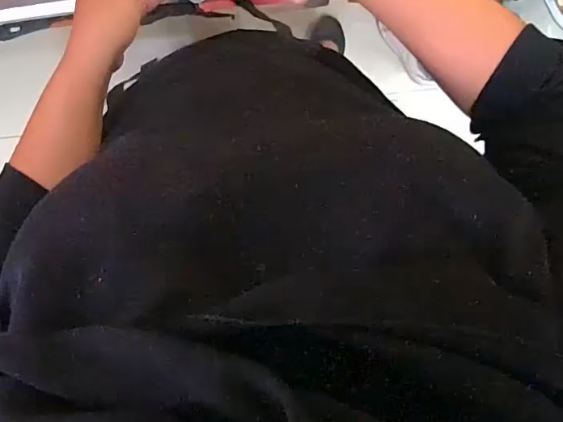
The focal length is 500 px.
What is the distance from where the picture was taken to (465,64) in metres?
0.362

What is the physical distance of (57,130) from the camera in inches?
13.88

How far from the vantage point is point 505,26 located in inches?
14.43

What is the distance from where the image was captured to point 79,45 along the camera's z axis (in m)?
0.346
